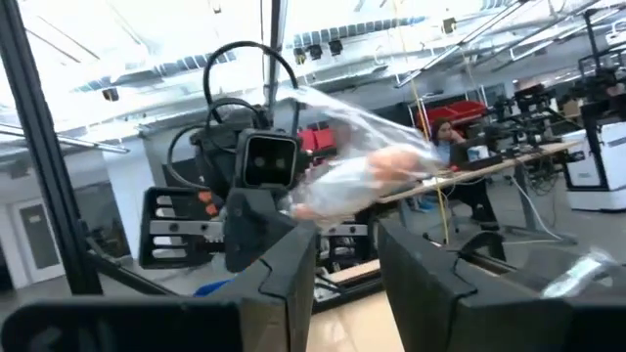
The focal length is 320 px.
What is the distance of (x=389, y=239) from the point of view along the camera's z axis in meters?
0.091

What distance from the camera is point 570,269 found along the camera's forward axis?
380mm

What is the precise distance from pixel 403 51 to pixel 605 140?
2.462 m

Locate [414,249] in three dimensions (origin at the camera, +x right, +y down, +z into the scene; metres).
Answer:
(0.025, 0.018, 0.079)

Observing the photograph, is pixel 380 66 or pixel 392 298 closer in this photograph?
pixel 392 298

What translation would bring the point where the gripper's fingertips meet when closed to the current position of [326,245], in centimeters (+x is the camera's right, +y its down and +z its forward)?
(-0.1, 3.9, 15.7)

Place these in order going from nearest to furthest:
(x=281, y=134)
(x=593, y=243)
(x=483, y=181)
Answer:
(x=281, y=134) < (x=593, y=243) < (x=483, y=181)

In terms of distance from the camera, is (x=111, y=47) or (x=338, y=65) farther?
(x=338, y=65)

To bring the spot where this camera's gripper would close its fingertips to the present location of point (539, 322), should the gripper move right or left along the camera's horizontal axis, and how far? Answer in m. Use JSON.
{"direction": "right", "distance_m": 0.018}

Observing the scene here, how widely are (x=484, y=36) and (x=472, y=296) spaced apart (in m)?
5.429

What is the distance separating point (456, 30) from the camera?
13.925 ft

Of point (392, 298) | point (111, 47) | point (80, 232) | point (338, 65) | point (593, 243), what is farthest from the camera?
point (338, 65)

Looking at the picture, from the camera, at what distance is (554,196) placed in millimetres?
3090

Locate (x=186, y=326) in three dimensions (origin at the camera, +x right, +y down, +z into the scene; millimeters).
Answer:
(-14, 17, 35)

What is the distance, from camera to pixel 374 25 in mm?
3877

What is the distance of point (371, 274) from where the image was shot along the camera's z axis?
702 millimetres

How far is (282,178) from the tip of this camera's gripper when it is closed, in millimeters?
174

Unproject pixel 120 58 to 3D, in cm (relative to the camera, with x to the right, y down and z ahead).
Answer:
(-202.3, -124.8, 327.4)

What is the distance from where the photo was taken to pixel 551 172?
3.112 metres

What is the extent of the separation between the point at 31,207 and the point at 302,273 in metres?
5.897

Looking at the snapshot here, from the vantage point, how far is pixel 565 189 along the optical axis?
317.9 centimetres

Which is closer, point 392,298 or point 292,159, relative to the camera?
point 392,298

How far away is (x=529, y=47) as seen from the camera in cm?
456.0

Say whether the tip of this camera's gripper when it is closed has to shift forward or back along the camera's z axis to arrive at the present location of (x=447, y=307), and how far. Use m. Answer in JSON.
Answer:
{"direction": "back", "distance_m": 0.048}

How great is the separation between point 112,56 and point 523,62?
5328 millimetres

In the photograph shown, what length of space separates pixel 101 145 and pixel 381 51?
410.2 cm

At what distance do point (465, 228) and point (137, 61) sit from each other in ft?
12.786
